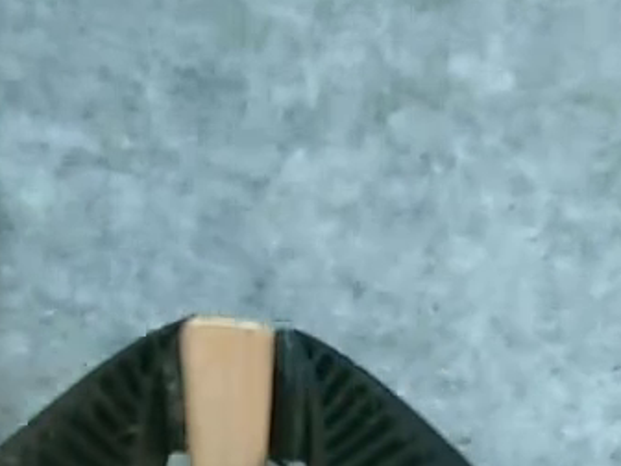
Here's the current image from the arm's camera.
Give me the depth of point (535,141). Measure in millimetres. 121
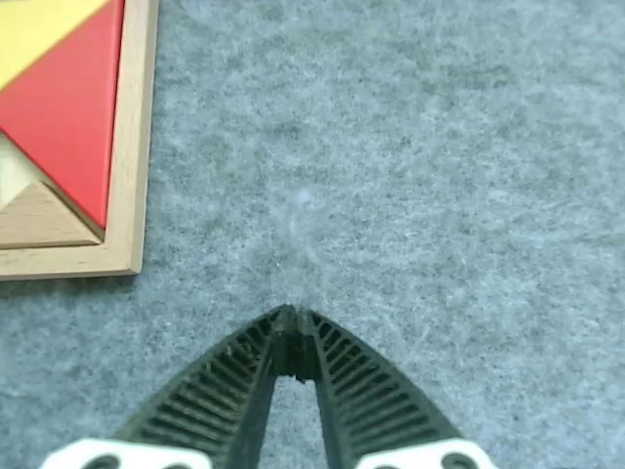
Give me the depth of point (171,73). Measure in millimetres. 173
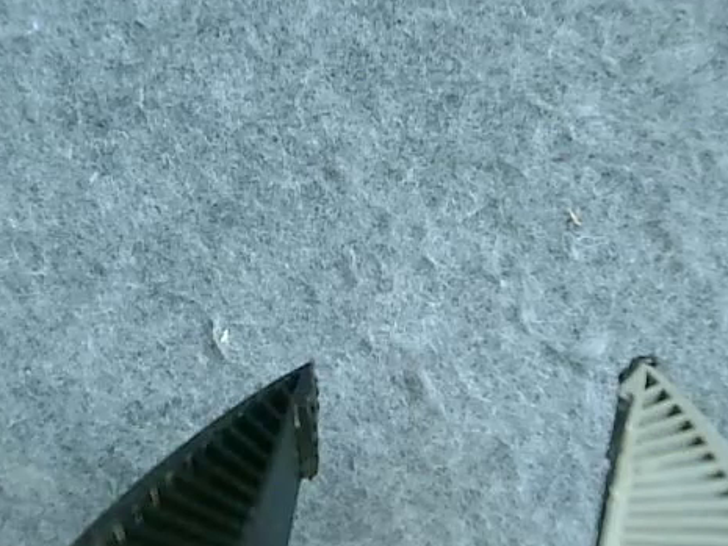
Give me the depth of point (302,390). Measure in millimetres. 126
